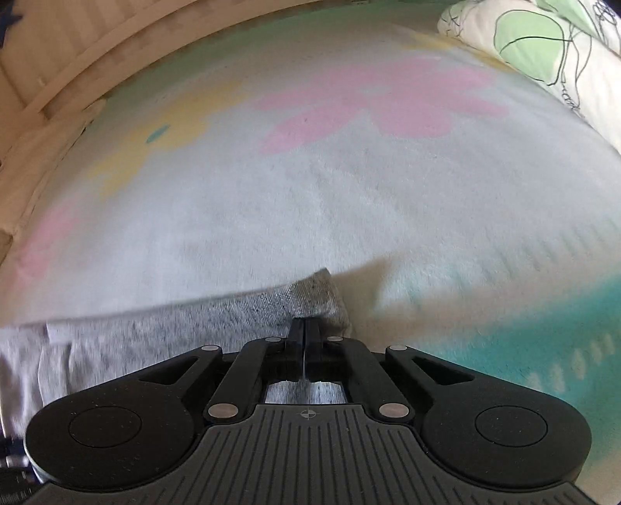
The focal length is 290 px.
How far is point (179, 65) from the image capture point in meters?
0.667

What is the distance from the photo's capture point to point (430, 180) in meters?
0.200

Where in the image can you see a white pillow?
(544, 50)

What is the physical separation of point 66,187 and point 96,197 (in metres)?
0.228

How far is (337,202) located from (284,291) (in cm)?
9.3

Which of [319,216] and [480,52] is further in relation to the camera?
[480,52]

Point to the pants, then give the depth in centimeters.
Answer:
(241, 315), 15.0 centimeters

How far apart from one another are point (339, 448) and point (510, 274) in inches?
5.69

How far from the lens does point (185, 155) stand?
12.67 inches

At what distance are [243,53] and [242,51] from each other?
0.018 meters

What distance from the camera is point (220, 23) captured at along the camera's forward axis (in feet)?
2.232

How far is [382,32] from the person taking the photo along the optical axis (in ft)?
1.433

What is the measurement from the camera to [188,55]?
70.8cm

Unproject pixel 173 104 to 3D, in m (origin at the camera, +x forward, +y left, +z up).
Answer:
(0.471, 0.267, 0.311)

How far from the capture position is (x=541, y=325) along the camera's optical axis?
114 mm

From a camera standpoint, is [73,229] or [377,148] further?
[73,229]

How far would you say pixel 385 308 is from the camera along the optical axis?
149 mm

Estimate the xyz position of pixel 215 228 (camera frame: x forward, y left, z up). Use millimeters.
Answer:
(232, 76, 26)

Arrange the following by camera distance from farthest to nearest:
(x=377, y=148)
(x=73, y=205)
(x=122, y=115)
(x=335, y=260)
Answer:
(x=122, y=115) → (x=73, y=205) → (x=377, y=148) → (x=335, y=260)
